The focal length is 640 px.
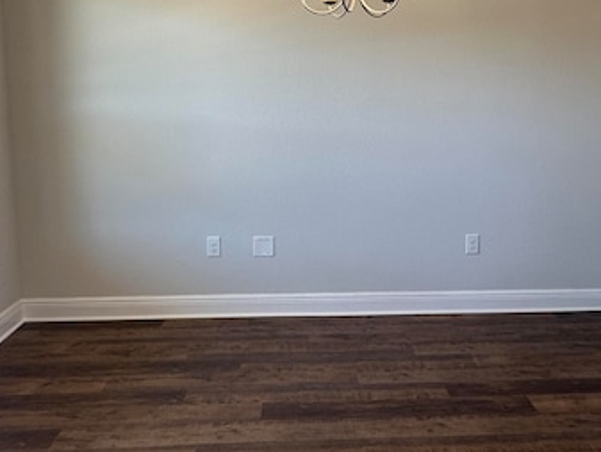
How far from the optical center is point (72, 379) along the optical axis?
3.40 m

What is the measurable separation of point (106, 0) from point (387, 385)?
2.70m

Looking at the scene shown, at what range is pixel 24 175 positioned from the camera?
4045mm

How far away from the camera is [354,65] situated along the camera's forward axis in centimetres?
386

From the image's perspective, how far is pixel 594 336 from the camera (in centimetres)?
371

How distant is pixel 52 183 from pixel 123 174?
1.41 ft

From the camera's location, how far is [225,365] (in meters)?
3.49

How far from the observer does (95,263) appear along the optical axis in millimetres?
4156

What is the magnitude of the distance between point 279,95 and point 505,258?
70.5 inches

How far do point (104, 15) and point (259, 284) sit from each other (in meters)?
1.87

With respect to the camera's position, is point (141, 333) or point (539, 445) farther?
point (141, 333)

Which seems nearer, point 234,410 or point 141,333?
point 234,410

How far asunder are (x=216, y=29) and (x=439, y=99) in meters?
1.42

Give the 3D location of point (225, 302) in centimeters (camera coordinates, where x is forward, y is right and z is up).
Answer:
(418, -47, -48)

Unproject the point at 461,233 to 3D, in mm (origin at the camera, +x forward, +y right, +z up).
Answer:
(4068, 1043, -45)

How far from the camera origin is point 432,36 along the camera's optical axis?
3808 millimetres

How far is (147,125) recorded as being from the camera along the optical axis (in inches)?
156

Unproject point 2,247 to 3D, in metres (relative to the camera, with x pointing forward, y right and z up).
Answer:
(3.96, -1.73, -0.12)

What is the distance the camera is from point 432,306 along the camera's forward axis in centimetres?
416

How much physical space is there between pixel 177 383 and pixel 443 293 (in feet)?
5.85
